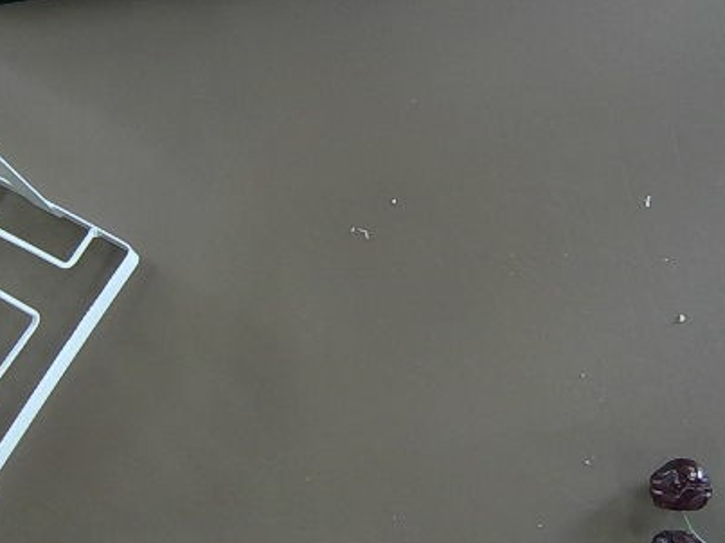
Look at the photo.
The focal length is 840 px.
please estimate depth for point (207, 461)
[centimeters] Just the number. -> 44.2
i need the depth for point (409, 356)
[centimeters] Just the number. -> 45.5
Can you measure point (207, 461) to point (198, 495)? [centimeters] Just the number. -> 1.8
Quick one: depth of point (198, 495)? [centimeters] Just the number. -> 43.6
Find the distance between point (241, 489) and the camera. [centimeters] Just the number. -> 43.6
What's the camera's distance to point (679, 423)? [centimeters] Just the number. -> 43.5
